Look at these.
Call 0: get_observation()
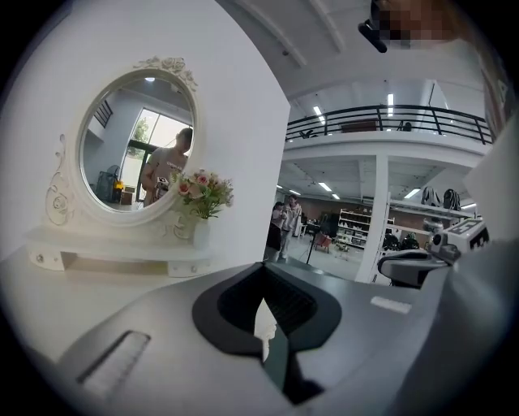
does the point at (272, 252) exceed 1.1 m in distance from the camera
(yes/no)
Yes
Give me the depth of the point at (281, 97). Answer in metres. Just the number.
0.84
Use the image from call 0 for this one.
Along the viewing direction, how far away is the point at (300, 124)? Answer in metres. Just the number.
3.02
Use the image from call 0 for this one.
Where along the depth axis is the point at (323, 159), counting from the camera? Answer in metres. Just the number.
2.63
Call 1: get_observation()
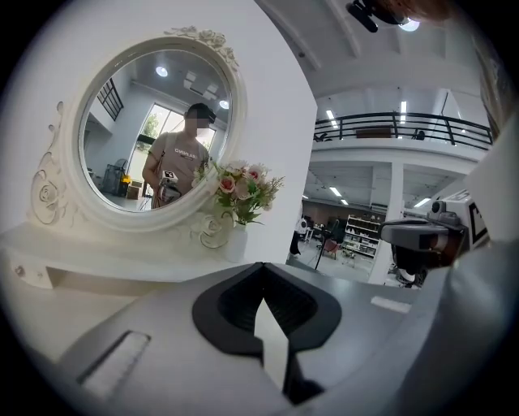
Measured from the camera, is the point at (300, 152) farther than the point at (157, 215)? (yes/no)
Yes
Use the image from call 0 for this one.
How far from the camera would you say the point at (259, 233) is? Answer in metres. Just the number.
0.87
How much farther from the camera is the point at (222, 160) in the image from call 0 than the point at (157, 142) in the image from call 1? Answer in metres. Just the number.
0.31
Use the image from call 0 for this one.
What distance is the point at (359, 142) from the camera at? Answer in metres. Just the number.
1.87
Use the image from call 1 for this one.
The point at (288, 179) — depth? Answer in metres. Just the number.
0.69
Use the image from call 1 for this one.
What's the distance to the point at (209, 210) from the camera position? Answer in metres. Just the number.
0.36
